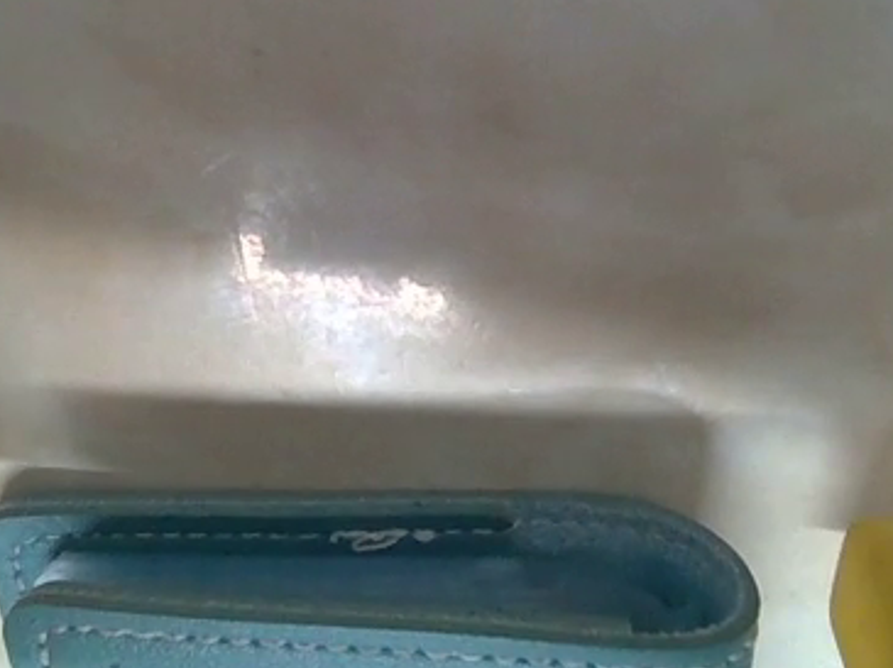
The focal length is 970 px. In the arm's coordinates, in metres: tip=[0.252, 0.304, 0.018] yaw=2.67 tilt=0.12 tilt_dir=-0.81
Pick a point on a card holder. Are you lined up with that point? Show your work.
Card holder: pixel (196, 634)
Spot straight below the gripper: (403, 567)
Error right in the picture ≈ -0.019 m
Error up in the picture ≈ -0.003 m
Picture right, in the arm's axes = (cos(yaw), sin(yaw)) = (cos(2.67), sin(2.67)) = (-0.891, 0.454)
Picture up, in the arm's axes = (-sin(yaw), cos(yaw)) = (-0.454, -0.891)
Move = error right × picture right + error up × picture up = -0.019 × (-0.891, 0.454) + (-0.003) × (-0.454, -0.891) = (0.018, -0.006) m
Target = tip + move = (0.252, 0.304) + (0.018, -0.006) = (0.270, 0.298) m
Distance to move = √(0.018² + (-0.006)²) = 0.019 m
Lined up (within 0.02 m)? 0.019 < 0.02, so yes
